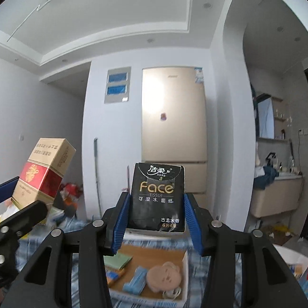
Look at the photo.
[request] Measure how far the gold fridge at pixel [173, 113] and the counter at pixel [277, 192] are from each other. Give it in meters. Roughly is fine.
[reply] Roughly 1.27 meters.
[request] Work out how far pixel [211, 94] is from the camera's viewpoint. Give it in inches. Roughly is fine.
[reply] Roughly 61 inches.
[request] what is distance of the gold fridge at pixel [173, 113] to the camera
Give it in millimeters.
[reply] Roughly 1107 millimeters.
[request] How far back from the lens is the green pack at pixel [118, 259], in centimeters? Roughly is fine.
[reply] Roughly 32 centimeters.
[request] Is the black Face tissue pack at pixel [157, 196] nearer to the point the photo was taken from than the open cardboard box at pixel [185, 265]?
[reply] Yes.
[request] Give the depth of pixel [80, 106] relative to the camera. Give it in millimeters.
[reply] Roughly 3434 millimeters.
